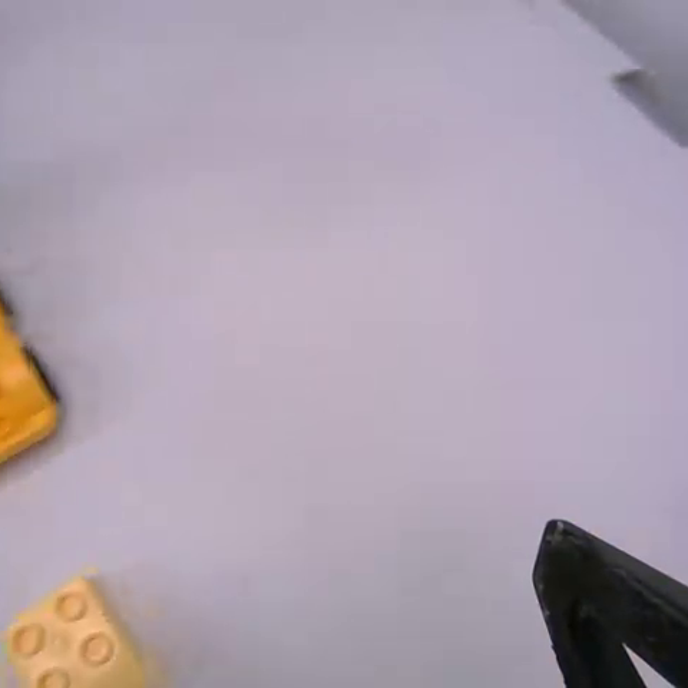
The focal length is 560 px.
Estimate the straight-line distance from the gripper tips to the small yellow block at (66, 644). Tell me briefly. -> Looks like 12 centimeters.
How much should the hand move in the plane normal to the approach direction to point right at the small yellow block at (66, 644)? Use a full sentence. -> Move the gripper 6 centimeters to the left and 9 centimeters down.
